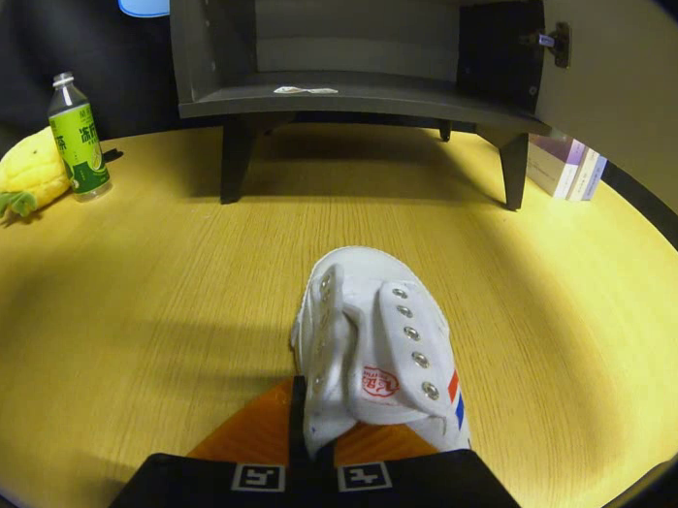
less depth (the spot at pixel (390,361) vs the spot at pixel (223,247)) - the spot at pixel (390,361)
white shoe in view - yes
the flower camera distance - no flower in this image
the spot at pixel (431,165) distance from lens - 401 mm
